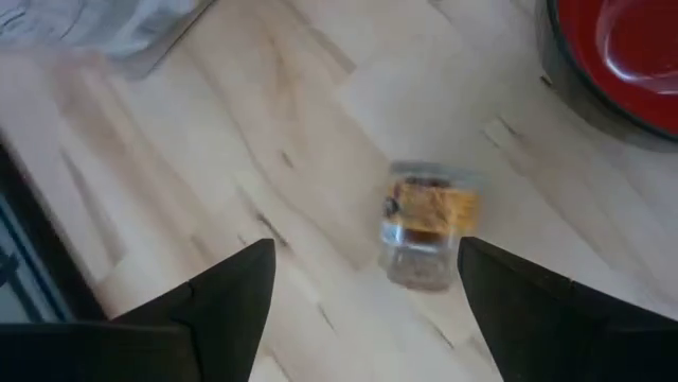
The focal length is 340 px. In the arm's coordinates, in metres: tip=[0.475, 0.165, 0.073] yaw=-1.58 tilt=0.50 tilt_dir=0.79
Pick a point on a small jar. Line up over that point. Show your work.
Small jar: pixel (422, 223)
Spot straight below the gripper: (415, 228)
Error right in the picture ≈ 0.009 m
Error up in the picture ≈ 0.006 m
Picture right, in the arm's axes = (cos(yaw), sin(yaw)) = (cos(-1.58), sin(-1.58)) = (-0.009, -1.000)
Picture up, in the arm's axes = (-sin(yaw), cos(yaw)) = (1.000, -0.009)
Move = error right * picture right + error up * picture up = 0.009 * (-0.009, -1.000) + 0.006 * (1.000, -0.009) = (0.006, -0.009) m
New position = tip + move = (0.475, 0.165) + (0.006, -0.009) = (0.481, 0.156) m
Length of the move = sqrt(0.006^2 + (-0.009)^2) = 0.011 m
Lined up before the move (within 0.02 m)? 0.011 < 0.02, so yes
